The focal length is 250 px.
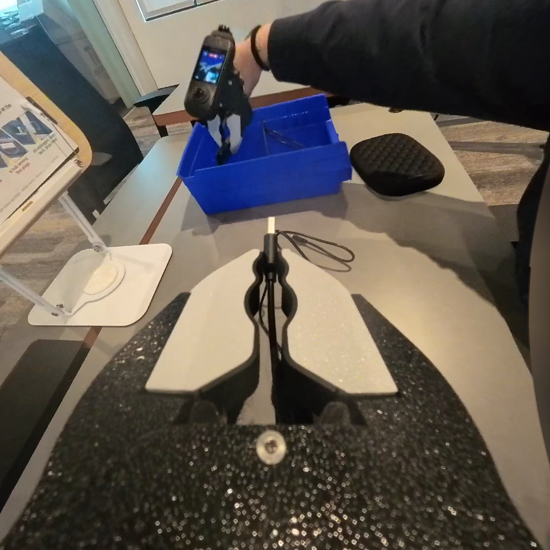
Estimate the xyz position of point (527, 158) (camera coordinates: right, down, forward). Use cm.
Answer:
(142.6, -66.4, 146.8)

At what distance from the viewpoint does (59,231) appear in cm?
189.7

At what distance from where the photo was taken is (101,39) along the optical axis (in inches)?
119.29

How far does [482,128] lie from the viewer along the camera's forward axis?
1.725m

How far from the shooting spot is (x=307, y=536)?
4.1 cm

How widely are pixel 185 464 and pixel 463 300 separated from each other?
36.3 centimetres

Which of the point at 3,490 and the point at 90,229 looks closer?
the point at 3,490

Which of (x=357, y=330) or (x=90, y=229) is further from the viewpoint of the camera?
(x=90, y=229)

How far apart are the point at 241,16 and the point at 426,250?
4118mm

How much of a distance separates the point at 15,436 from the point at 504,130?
2.514 meters

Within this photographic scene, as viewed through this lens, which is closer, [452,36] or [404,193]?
[452,36]

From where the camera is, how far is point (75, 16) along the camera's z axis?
2834 millimetres

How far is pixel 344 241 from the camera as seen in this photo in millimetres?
405

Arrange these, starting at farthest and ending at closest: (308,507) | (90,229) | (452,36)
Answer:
(90,229) > (452,36) > (308,507)

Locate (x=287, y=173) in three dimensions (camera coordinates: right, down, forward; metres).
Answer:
(0.019, -0.174, 0.429)

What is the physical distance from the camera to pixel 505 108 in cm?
28.1

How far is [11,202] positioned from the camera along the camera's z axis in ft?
0.972

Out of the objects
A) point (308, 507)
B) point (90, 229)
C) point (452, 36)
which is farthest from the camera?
point (90, 229)

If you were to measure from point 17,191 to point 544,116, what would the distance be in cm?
60.4

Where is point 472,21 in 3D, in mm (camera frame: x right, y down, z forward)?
(195, -252, 253)

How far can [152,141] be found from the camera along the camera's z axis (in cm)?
265.4

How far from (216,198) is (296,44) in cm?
25.4

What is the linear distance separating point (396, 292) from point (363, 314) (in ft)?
0.918
